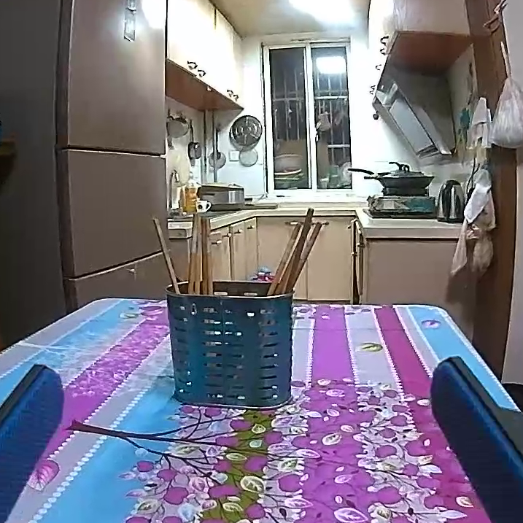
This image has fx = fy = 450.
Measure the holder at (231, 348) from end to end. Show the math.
Actual size ~ 15.7 cm
Edge pixels: (227, 406), (230, 282)
Size in pixels = sqrt((230 - 227)**2 + (406 - 282)**2) = 124 px
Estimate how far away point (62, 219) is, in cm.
112.5
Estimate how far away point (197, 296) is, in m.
0.498
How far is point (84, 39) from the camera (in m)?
1.113
